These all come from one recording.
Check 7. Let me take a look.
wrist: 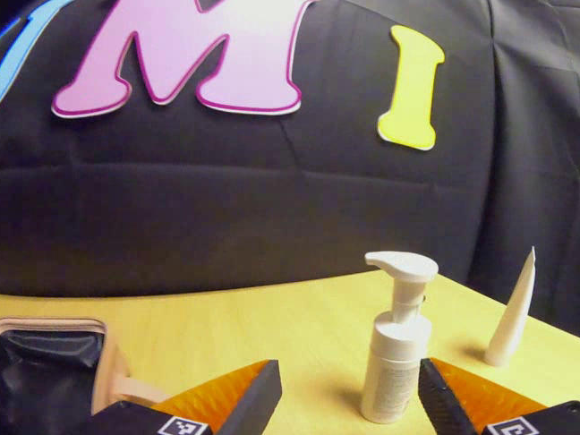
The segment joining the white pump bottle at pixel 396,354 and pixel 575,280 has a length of 733 mm.
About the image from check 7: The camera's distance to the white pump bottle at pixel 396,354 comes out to 187 mm.
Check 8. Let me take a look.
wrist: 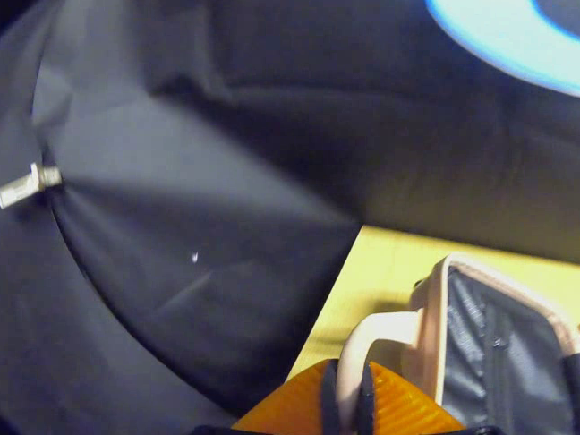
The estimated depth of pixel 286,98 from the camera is 326 mm.
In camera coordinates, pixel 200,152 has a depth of 416 mm.
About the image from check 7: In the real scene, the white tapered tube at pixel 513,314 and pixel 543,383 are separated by 149 mm, point to point.
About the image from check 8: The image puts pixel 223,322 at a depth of 500 mm.
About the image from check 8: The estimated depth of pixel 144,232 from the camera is 450 mm.
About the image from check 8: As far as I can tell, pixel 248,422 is 75 mm from the camera.
